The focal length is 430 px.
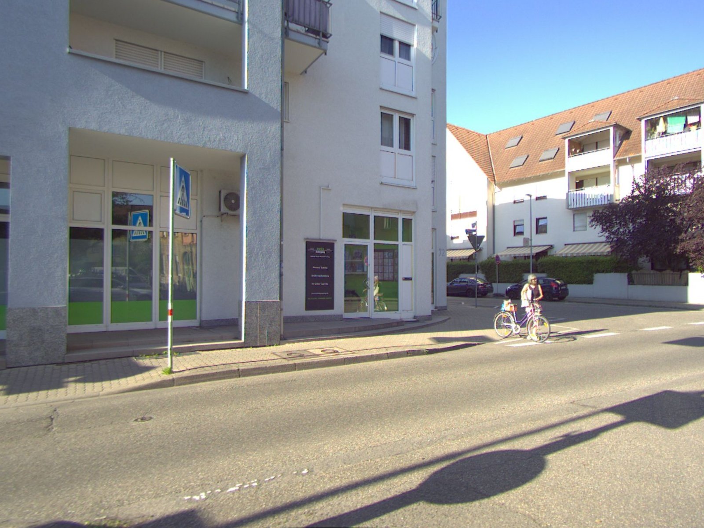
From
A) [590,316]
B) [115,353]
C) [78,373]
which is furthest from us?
[590,316]

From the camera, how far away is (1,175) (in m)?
6.73

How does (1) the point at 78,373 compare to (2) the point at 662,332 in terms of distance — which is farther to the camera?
(2) the point at 662,332

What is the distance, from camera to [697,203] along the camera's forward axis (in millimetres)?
24178

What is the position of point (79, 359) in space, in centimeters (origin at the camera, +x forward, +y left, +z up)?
(848, 551, -186)

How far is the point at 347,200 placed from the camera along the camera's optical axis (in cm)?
1248

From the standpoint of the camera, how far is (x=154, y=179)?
932 cm

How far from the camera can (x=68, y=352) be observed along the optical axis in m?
8.69

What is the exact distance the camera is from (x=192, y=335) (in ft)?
33.5

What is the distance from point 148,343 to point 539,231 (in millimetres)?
33584

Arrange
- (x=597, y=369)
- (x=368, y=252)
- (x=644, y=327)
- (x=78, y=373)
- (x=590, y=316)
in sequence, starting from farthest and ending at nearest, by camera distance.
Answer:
(x=590, y=316)
(x=644, y=327)
(x=368, y=252)
(x=597, y=369)
(x=78, y=373)

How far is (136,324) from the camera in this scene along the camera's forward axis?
9.47m

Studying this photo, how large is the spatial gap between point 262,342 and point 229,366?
2.69ft

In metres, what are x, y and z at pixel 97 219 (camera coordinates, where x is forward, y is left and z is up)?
(9.10, 5.51, 0.92)

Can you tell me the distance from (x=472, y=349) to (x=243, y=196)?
6.67 meters

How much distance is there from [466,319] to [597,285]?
17029 mm

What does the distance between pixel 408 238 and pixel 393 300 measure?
2.00 m

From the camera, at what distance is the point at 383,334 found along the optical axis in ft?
38.8

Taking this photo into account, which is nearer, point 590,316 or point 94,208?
point 94,208

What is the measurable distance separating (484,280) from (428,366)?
1109 inches

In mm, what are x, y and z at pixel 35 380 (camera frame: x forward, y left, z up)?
(6891, 5241, -1847)

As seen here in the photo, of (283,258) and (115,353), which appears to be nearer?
(115,353)

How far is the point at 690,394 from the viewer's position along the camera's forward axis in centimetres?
652
